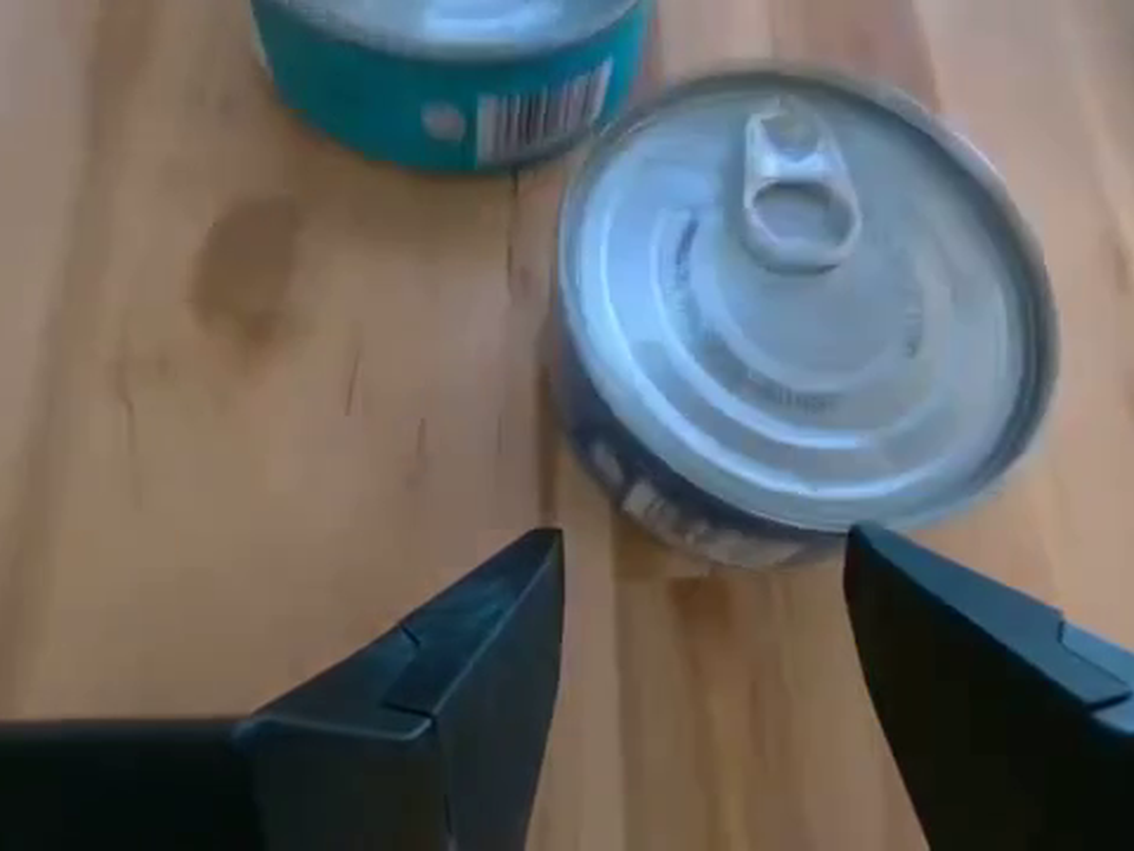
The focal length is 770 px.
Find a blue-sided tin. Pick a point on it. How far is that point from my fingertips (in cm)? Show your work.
Where the fingertips would meet: pixel (719, 558), depth ≈ 10.9 cm
Blue-sided tin: pixel (452, 83), depth ≈ 13.4 cm
Forward = object depth - fingertip depth = 13.4 - 10.9 = 2.5 cm
Right of the fingertips ≈ -4.4 cm
Down from the fingertips ≈ -7.8 cm
Distance = √(forward² + right² + down²) = √(2.5² + (-4.4)² + (-7.8)²) = 9.3 cm
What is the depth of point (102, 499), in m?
0.12
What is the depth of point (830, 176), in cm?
12.8
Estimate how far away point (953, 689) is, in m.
0.08
